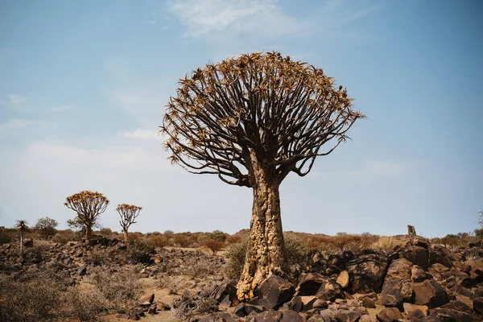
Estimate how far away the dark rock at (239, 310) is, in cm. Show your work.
Edge pixels: (241, 303), (241, 316)
True size ≈ 31.7 cm
Apparent size = 316 - 303 = 13 px
Focal length ≈ 320 px
Distance from the camera = focal length · true size / apparent size = 320 · 31.7 / 13 = 780.3 cm
